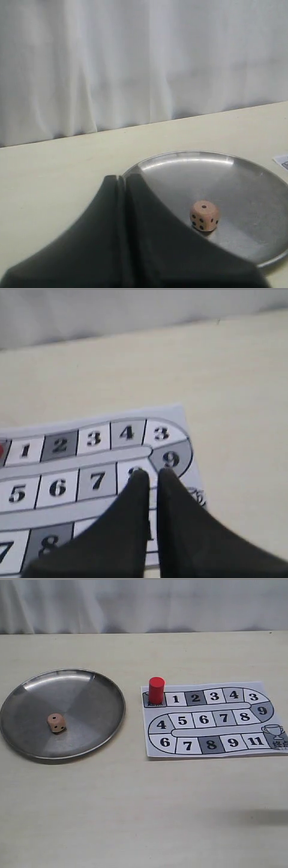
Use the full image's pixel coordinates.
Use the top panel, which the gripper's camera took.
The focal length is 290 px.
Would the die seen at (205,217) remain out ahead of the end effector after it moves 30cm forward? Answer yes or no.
No.
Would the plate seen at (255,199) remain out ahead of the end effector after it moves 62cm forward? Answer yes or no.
No.
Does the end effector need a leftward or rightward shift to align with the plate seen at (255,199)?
Confirmed: right.
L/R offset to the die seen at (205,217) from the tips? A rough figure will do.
10cm to the right or so.
